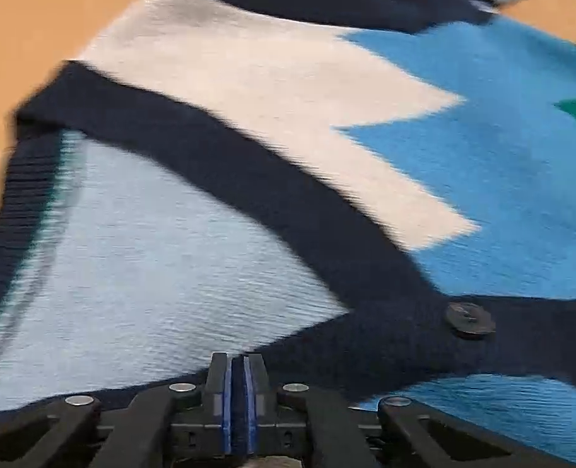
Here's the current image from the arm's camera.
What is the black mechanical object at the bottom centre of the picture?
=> It is a gripper.
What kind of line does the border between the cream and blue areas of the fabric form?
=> A jagged zigzag
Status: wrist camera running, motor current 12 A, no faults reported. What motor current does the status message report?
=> The reported motor current is 12 A.
Find the depth of the knitted cardigan at column 387, row 169. Use millimeters. Answer in JSON.
=> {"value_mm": 215}
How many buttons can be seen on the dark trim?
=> One button can be seen on the dark trim.
